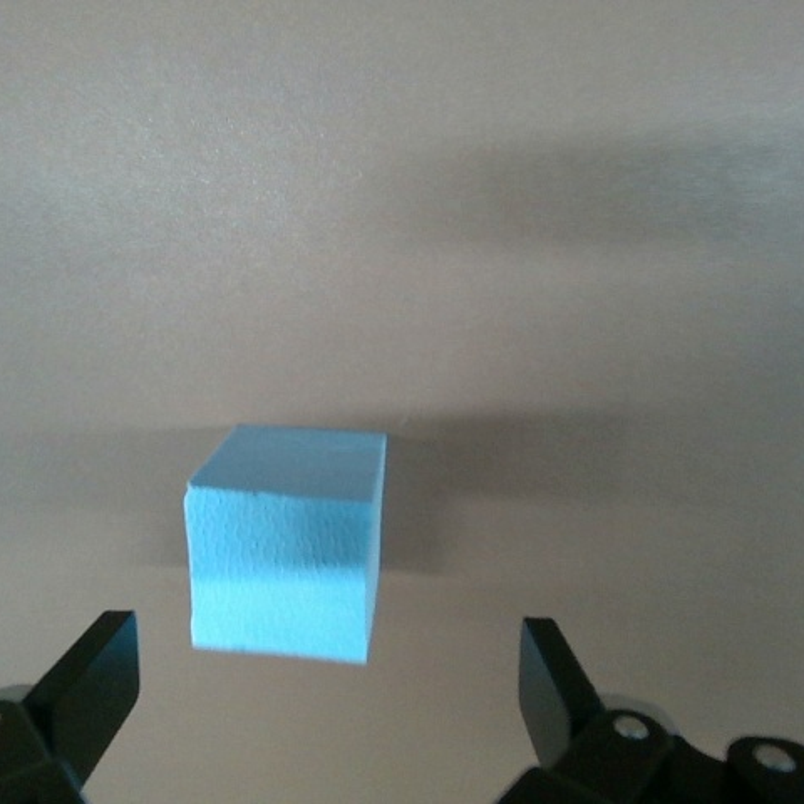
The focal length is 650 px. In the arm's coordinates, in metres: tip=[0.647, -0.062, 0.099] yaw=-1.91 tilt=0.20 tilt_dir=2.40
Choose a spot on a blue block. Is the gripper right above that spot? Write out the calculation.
Blue block: at (283, 546)
Where the gripper would land: (349, 565)
Error right in the image ≈ -0.020 m
Error up in the image ≈ 0.007 m
Image right, in the arm's axes = (cos(yaw), sin(yaw)) = (cos(-1.91), sin(-1.91)) = (-0.333, -0.943)
Image up, in the arm's axes = (-sin(yaw), cos(yaw)) = (0.943, -0.333)
Move = error right · image right + error up · image up = -0.020 · (-0.333, -0.943) + 0.007 · (0.943, -0.333) = (0.013, 0.017) m
Target = tip + move = (0.647, -0.062) + (0.013, 0.017) = (0.660, -0.045) m
Distance to move = √(0.013² + 0.017²) = 0.021 m
Lined up (within 0.02 m)? 0.021 ≥ 0.02, so no
